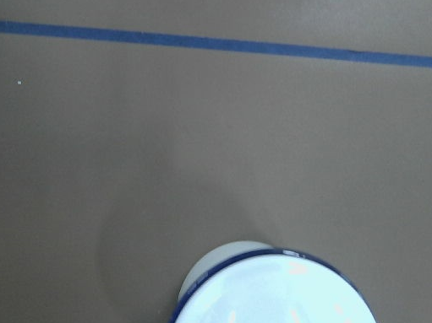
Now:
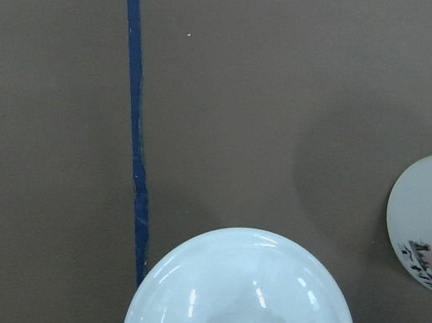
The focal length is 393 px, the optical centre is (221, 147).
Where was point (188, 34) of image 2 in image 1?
[19, 82]
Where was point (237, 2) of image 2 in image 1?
[76, 53]
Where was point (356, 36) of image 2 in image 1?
[192, 105]
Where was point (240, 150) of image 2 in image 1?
[49, 209]
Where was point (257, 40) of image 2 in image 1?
[89, 97]
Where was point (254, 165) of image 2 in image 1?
[60, 226]
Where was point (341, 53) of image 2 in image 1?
[173, 121]
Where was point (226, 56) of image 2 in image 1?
[54, 110]
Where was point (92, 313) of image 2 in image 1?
out of view
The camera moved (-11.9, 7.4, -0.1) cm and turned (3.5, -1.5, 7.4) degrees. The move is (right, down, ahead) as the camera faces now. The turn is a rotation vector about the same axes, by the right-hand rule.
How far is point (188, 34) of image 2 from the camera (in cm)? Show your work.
Same point in image 1: (19, 82)
Lens distortion: small
Without the rotation = (19, 82) rotated by (-3.5, 1.5, -7.4) degrees = (28, 132)
Parallax in x = 28 - 188 = -160 px
Pixels from centre = 28 - 221 = -193 px
Depth = (focal length × move right - pixels from centre × move ahead) / parallax = (393 × (-11.9) - (-193) × (-0.1)) / (-160) = (-4676.7 - 19.3) / (-160) = -4696 / (-160) = 29.4 cm
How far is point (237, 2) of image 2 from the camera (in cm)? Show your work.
Same point in image 1: (76, 53)
Lens distortion: small
Without the rotation = (76, 53) rotated by (-3.5, 1.5, -7.4) degrees = (80, 97)
Parallax in x = 80 - 237 = -157 px
Pixels from centre = 80 - 221 = -141 px
Depth = (focal length × move right - pixels from centre × move ahead) / parallax = (393 × (-11.9) - (-141) × (-0.1)) / (-157) = (-4676.7 - 14.1) / (-157) = -4690.8 / (-157) = 29.9 cm
